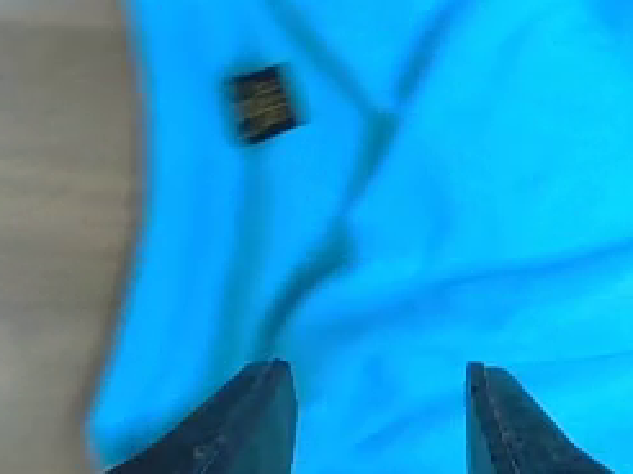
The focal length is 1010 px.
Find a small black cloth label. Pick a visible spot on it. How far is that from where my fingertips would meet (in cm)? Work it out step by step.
Where the fingertips would meet: pixel (376, 382), depth ≈ 14.9 cm
Small black cloth label: pixel (263, 109), depth ≈ 24.0 cm
Ahead = object depth - fingertip depth = 24.0 - 14.9 = 9.1 cm
Right of the fingertips ≈ -3.1 cm
Down from the fingertips ≈ -5.5 cm
Distance = √(ahead² + right² + down²) = √(9.1² + (-3.1)² + (-5.5)²) = 11.1 cm
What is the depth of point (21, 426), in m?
0.250
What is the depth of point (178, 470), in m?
0.101
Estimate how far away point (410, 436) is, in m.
0.272
